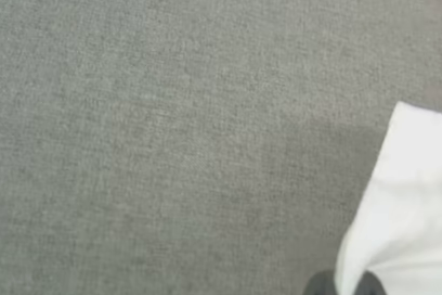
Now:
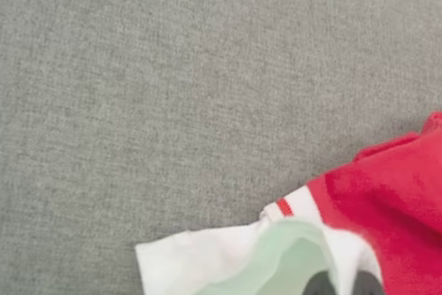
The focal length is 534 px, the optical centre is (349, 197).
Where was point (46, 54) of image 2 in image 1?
out of view
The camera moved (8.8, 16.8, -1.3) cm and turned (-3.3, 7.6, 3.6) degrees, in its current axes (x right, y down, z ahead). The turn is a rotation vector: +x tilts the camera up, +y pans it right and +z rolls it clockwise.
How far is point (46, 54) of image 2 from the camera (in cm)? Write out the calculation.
Same point in image 1: out of view, so can't triangulate
Depth by eye: about 17.5 cm
